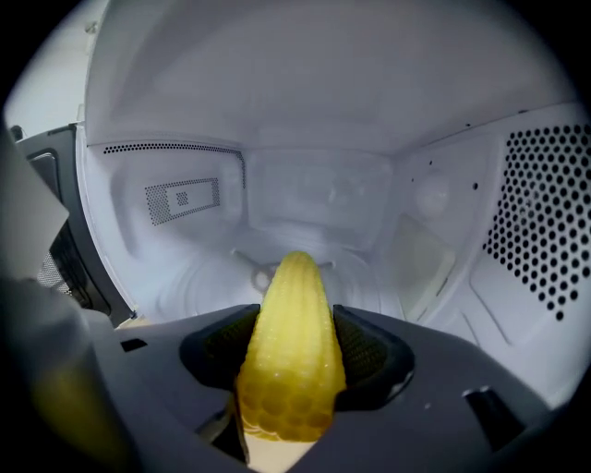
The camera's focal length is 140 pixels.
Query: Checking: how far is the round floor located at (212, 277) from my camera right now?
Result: It's roughly 16.5cm from the lens.
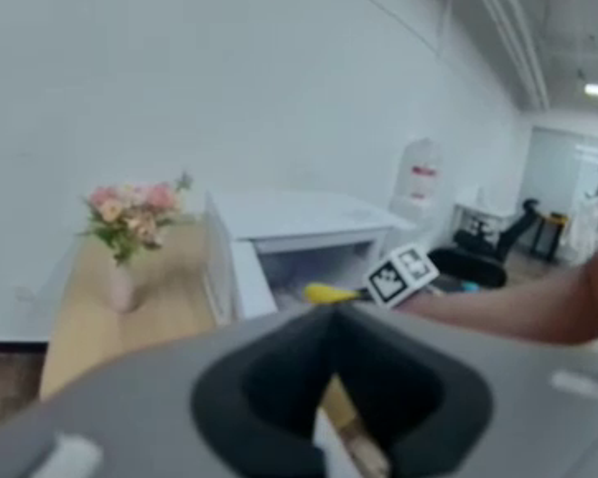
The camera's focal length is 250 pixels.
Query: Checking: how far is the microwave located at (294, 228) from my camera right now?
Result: It's roughly 43.8cm from the lens.
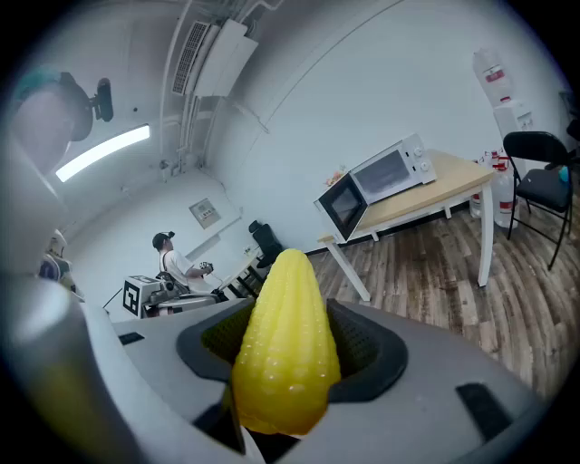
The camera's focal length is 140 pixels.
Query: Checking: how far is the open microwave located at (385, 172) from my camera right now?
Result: It's roughly 63.2cm from the lens.
